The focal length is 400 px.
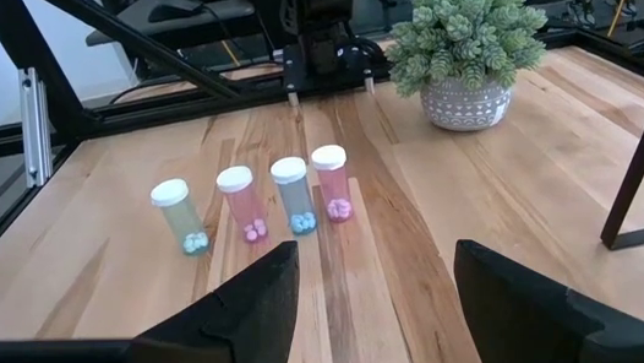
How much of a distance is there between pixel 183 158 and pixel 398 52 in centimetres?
27.4

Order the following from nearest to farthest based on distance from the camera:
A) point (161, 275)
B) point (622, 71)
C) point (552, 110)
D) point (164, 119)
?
point (161, 275) < point (552, 110) < point (622, 71) < point (164, 119)

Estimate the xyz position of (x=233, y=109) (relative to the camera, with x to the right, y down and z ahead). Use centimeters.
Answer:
(-12.3, -10.0, 56.7)

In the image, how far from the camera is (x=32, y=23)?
494 millimetres

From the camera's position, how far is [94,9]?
1.611 feet

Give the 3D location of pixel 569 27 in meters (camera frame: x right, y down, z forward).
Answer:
(0.364, -0.226, 0.562)

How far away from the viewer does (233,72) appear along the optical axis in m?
0.709

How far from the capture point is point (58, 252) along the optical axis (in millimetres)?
372

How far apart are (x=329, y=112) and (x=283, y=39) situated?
0.447 meters

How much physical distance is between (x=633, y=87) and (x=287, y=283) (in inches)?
20.28

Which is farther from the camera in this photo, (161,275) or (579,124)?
(579,124)

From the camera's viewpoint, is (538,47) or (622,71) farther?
(622,71)

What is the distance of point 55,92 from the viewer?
0.533m

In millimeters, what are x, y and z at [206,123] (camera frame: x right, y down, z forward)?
(-157, -79, 553)

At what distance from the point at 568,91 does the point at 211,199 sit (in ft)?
1.377

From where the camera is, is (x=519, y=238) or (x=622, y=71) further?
(x=622, y=71)

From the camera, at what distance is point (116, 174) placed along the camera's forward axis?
476mm

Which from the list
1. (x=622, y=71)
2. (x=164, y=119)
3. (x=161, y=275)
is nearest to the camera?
(x=161, y=275)

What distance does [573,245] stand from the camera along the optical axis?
267mm

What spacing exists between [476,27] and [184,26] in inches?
26.19

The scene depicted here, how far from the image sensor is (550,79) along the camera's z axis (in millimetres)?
484

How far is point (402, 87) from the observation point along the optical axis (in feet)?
1.294

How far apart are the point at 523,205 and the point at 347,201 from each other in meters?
0.142
